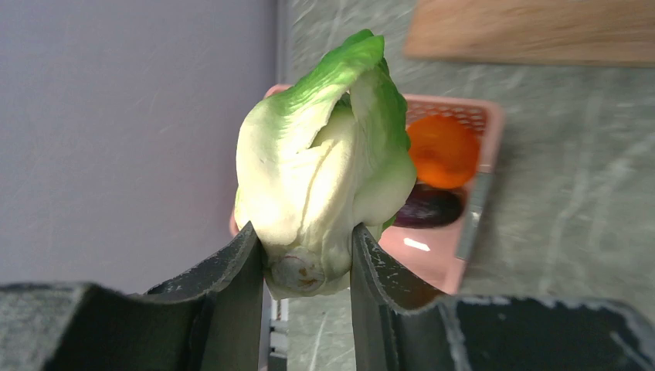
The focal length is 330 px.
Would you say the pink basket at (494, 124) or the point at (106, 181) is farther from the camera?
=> The point at (106, 181).
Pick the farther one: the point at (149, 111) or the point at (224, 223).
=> The point at (224, 223).
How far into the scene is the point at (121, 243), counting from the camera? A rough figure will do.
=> 14 inches.
